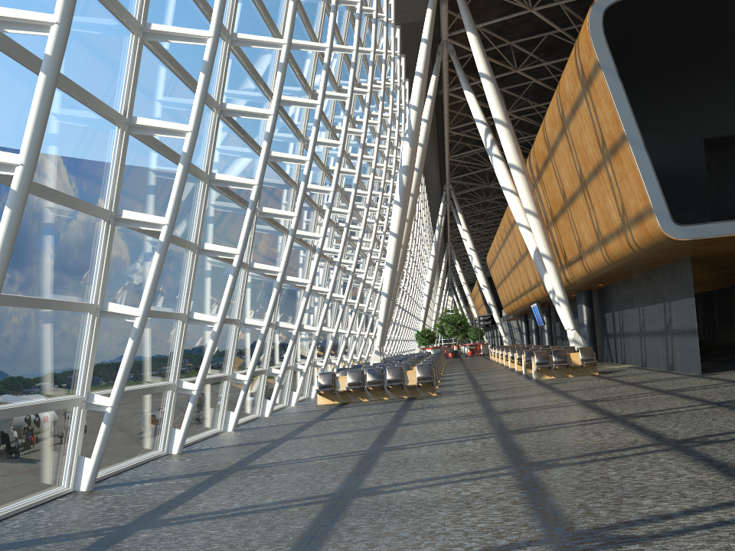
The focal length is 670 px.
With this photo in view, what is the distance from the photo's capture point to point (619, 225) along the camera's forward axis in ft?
54.5

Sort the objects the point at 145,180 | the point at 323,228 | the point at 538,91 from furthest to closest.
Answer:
the point at 538,91, the point at 323,228, the point at 145,180

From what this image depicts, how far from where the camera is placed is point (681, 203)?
19.7 m

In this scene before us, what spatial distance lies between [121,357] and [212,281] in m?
3.16

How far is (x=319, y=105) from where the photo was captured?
13.6 metres

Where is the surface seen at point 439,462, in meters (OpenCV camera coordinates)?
(0.85, 2.18, 7.71)

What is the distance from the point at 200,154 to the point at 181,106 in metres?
1.03

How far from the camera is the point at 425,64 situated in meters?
24.6

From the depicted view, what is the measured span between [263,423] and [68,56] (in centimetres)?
898

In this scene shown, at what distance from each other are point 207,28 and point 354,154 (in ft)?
38.2

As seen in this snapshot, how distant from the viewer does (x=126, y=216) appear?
8162mm

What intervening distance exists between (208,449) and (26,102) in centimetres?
612

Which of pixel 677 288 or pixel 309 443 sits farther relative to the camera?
pixel 677 288

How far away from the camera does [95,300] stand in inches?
318

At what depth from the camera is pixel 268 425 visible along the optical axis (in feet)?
45.4

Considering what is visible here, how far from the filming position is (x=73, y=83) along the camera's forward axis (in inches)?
279

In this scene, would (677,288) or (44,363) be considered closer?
(44,363)

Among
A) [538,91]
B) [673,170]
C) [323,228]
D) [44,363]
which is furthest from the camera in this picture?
[538,91]

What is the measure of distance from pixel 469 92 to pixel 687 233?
17.3 metres

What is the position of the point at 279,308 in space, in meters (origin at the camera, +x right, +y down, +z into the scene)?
(-2.17, 0.82, 16.54)

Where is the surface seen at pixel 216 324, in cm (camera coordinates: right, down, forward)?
(-239, 77, 1064)

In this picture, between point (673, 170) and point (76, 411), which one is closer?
point (76, 411)

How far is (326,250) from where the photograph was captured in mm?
18829
